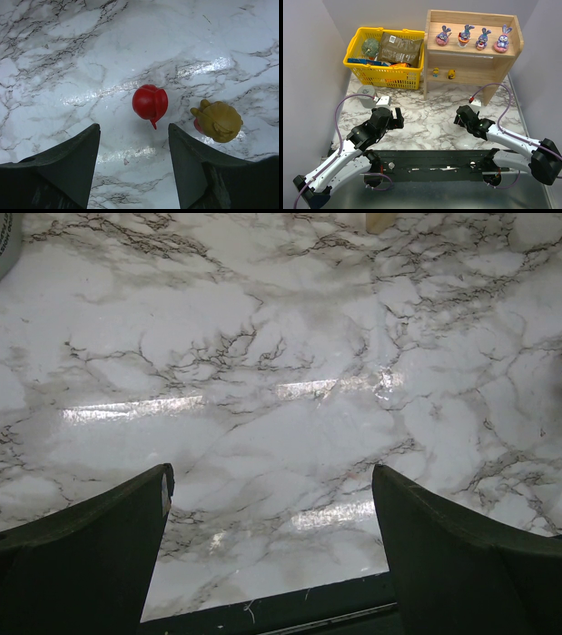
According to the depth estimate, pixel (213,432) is 29.5cm from the camera.
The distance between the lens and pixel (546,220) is 38.7cm.
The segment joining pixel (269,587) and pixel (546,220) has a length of 47.9cm.
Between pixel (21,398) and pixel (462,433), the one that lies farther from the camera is pixel (462,433).
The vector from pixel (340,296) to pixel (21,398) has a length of 27.4cm.
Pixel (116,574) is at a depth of 10.2cm.
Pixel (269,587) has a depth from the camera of 29.7cm.
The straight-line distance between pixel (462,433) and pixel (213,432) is 24.1cm.
